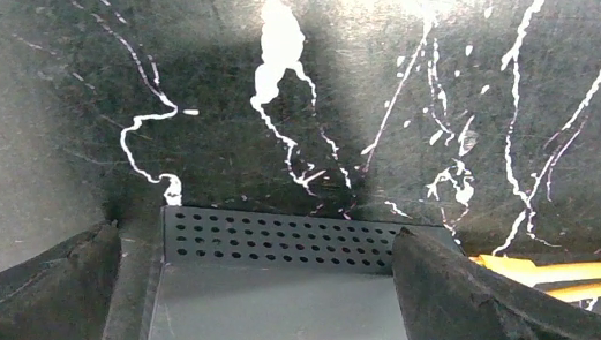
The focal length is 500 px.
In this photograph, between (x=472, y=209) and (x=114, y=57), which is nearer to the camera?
(x=114, y=57)

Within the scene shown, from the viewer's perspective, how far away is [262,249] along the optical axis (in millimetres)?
142

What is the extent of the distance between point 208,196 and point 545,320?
9.5 centimetres

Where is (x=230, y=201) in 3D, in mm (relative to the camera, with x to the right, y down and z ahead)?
(-22, 9, 151)

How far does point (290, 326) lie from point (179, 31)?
92 millimetres

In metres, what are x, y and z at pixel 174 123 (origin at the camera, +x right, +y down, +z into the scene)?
(-0.034, -0.012, 0.132)

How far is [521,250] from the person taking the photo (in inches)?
7.74

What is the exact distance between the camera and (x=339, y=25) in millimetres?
127

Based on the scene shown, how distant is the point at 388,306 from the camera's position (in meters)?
0.157

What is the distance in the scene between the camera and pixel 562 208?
18.7 cm

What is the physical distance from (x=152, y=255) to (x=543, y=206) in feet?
0.450

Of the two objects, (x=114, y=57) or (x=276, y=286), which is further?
(x=276, y=286)

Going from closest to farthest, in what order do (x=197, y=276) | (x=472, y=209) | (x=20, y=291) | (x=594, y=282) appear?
(x=20, y=291) → (x=197, y=276) → (x=472, y=209) → (x=594, y=282)

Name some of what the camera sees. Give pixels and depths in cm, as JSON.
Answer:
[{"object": "switch", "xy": [267, 330], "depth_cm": 15.1}]

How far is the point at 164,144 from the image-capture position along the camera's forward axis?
0.441 feet

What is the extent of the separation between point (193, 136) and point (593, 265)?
0.524 ft

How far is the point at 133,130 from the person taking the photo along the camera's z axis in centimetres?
13.0

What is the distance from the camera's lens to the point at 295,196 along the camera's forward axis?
0.155m
